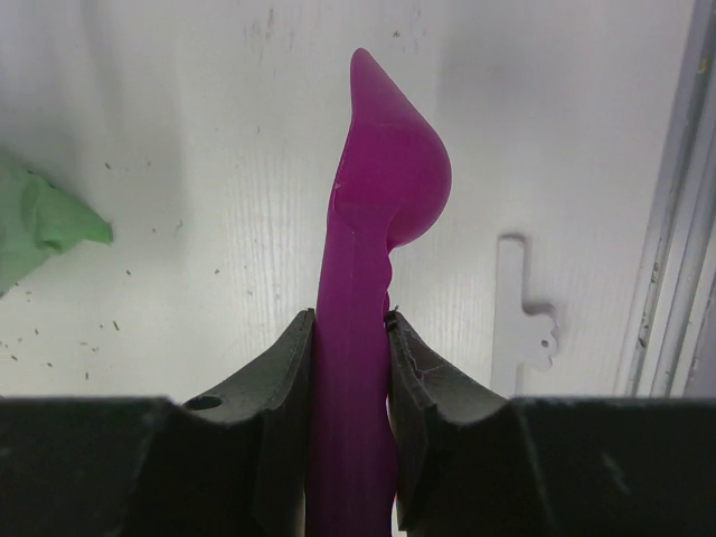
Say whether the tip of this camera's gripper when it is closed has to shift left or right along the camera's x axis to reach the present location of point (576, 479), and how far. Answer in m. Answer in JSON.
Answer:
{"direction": "right", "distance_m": 0.017}

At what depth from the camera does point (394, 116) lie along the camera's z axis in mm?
165

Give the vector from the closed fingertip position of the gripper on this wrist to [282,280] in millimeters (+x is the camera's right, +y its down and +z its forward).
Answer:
(-62, -8, 220)

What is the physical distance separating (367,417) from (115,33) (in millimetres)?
380

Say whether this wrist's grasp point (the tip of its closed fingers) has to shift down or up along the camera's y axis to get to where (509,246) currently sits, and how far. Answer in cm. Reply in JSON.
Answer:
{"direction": "up", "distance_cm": 3.4}

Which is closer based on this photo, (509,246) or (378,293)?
(378,293)

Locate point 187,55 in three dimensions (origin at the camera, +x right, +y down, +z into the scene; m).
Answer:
(-0.133, -0.167, 0.338)

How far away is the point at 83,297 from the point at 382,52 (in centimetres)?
35.3

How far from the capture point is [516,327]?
333 millimetres

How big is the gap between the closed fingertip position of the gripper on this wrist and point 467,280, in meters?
0.21

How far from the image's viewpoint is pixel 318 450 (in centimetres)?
10.9

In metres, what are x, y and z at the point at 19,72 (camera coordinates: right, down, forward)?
(-0.290, -0.170, 0.371)

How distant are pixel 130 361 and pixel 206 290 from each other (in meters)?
0.12

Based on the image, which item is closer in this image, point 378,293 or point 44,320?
point 378,293

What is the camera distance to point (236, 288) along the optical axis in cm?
38.1

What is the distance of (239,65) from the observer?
331 millimetres

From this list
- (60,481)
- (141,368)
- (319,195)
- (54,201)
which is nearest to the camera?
(60,481)

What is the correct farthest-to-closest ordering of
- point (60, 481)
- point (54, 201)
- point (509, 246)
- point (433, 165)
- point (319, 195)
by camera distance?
point (54, 201) → point (319, 195) → point (509, 246) → point (433, 165) → point (60, 481)

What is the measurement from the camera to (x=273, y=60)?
0.33 meters

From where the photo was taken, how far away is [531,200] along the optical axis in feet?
1.03

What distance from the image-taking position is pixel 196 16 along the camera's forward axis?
0.33 m

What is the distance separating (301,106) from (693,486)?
336 mm

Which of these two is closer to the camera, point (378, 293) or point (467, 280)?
point (378, 293)

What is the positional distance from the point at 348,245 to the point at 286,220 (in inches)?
8.76

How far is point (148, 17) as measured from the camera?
336 mm

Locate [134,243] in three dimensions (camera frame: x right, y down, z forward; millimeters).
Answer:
(-201, -24, 390)

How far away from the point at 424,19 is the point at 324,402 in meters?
0.28
